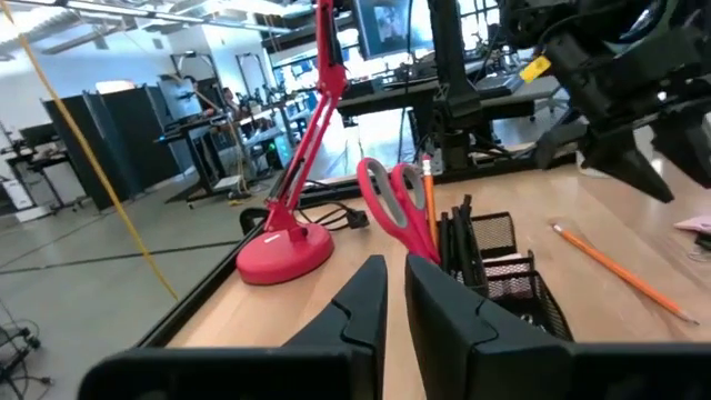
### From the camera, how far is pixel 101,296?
253 cm

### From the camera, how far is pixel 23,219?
509 cm

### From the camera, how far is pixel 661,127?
35 cm

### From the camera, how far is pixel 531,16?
39 cm

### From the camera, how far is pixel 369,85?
136 cm

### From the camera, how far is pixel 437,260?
29 cm

